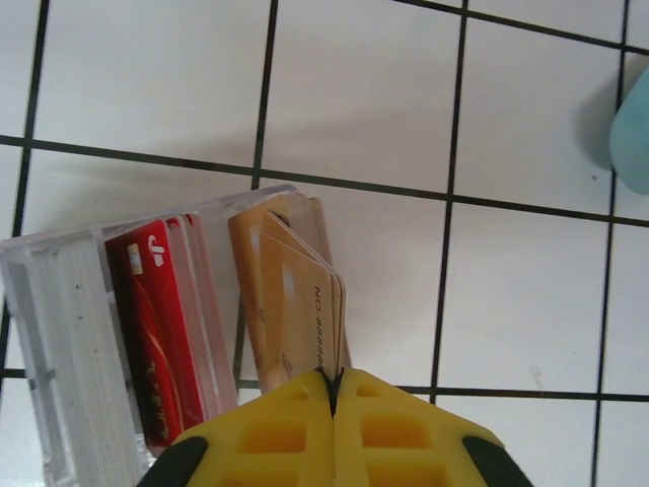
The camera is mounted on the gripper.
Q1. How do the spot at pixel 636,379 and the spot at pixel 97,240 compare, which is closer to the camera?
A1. The spot at pixel 97,240

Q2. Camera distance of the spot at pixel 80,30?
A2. 17.8 cm

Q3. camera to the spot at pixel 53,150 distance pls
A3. 17.6 cm

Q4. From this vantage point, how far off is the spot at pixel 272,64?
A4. 19.3 cm

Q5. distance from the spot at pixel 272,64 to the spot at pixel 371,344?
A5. 14.6 cm

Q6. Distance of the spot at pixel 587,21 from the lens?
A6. 22.5 cm

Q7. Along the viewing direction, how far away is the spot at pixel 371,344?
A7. 20.0 cm

